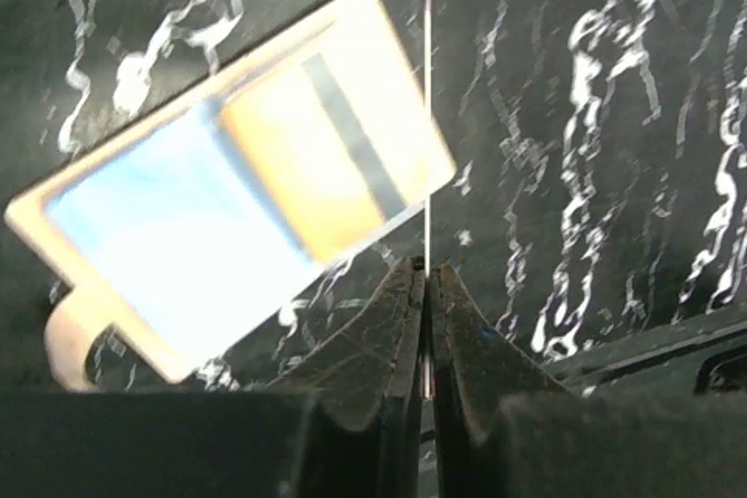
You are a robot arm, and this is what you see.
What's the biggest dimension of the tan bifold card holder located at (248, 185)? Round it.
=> 17 centimeters
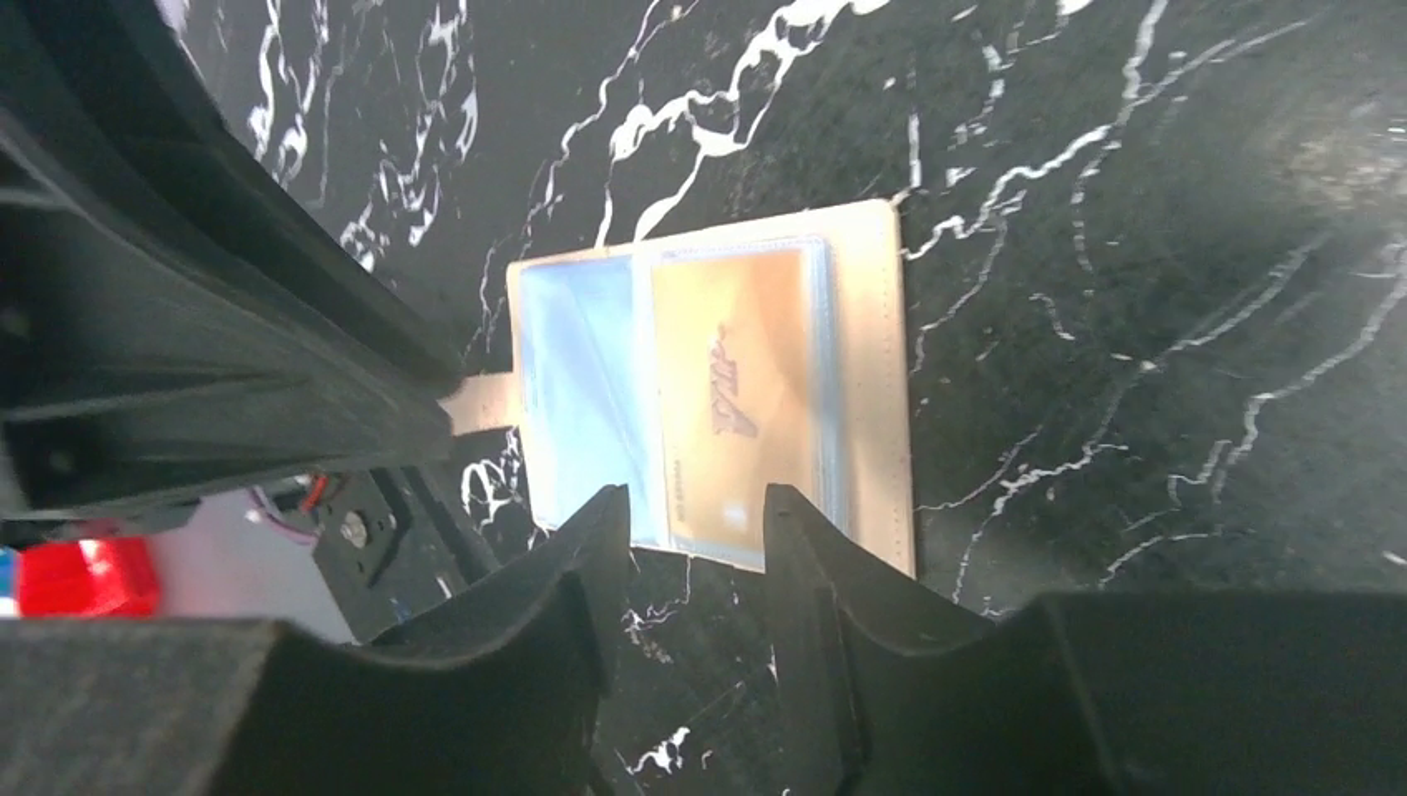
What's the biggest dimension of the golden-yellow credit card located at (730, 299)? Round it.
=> 9 centimeters
